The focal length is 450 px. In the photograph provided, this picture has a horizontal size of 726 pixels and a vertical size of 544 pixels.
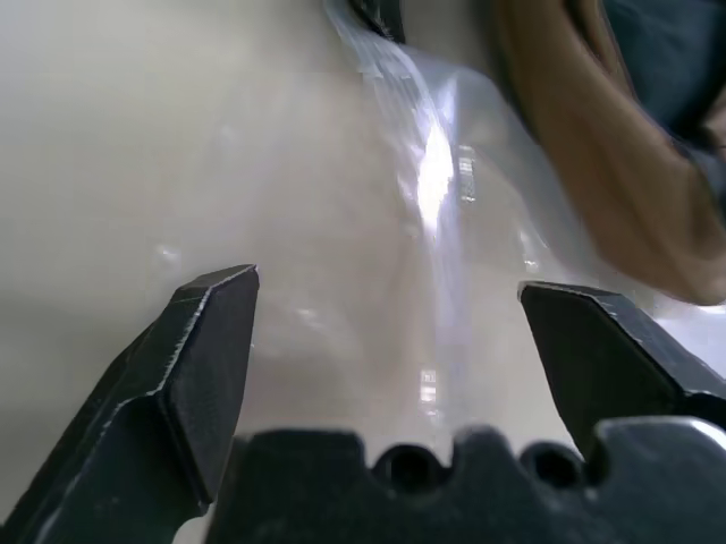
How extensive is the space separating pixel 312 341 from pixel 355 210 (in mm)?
37

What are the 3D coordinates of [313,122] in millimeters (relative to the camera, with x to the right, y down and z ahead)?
(-12, -40, 121)

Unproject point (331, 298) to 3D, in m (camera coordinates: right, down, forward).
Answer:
(-0.007, 0.007, 0.115)

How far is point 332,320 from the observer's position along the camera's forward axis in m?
0.114

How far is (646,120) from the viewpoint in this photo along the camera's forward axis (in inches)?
5.22

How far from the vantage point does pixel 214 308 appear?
0.075 meters

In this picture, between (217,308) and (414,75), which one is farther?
(414,75)

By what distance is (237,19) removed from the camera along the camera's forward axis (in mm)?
114

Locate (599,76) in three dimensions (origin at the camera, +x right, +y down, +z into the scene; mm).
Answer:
(73, -59, 134)

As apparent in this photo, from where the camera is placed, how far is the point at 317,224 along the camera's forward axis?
11.8 cm

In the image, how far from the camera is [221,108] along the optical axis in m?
0.108

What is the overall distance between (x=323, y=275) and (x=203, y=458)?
0.059 metres

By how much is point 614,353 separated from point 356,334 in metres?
0.061

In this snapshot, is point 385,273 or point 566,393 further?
point 385,273

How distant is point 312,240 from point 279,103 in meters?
0.037

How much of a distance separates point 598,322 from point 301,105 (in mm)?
89

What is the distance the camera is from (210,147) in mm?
105

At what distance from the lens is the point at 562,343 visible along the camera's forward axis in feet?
0.285

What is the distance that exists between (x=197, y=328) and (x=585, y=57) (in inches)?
5.35

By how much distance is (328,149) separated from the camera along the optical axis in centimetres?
12.1

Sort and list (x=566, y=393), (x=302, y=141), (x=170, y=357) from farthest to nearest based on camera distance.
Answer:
(x=302, y=141), (x=566, y=393), (x=170, y=357)

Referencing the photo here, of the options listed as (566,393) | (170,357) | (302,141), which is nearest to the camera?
(170,357)

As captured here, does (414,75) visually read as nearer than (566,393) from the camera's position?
No
